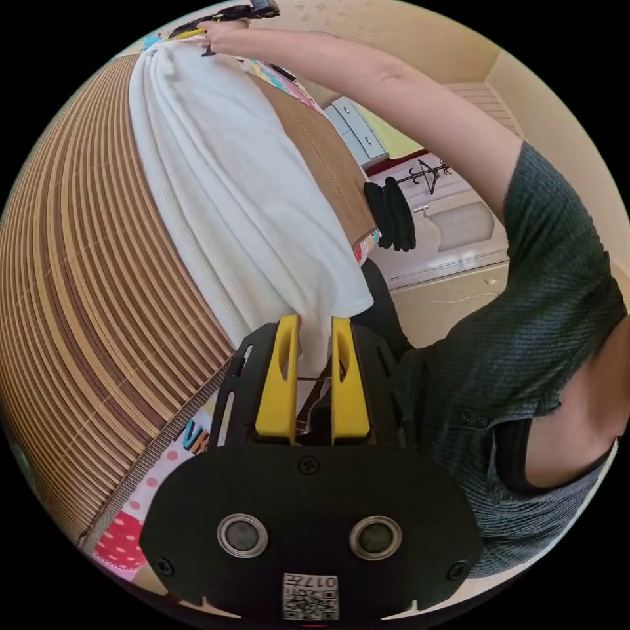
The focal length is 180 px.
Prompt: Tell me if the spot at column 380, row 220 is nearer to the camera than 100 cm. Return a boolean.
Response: true

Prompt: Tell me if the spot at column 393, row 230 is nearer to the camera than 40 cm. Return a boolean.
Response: false

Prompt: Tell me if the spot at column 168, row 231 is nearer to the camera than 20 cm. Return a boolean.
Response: true

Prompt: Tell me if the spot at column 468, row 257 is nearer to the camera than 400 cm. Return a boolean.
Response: true

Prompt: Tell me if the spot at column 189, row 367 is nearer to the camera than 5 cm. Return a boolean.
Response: false

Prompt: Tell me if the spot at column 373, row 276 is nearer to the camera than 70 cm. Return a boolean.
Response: true

